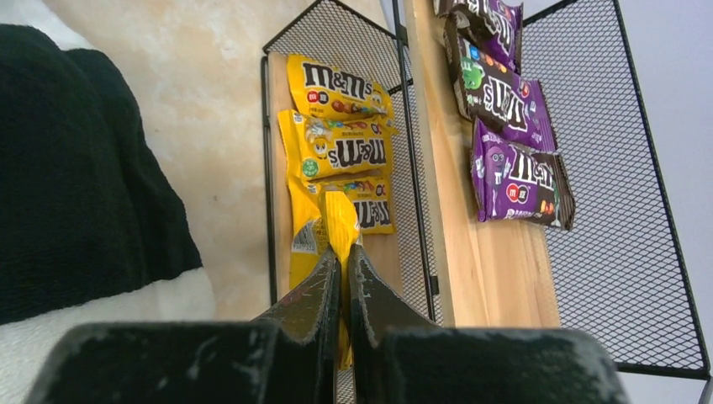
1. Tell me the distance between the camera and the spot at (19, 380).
10 centimetres
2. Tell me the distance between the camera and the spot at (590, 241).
28 centimetres
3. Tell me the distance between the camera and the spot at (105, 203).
16 centimetres
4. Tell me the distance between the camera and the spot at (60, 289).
12 centimetres
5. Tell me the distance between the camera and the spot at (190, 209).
27 centimetres
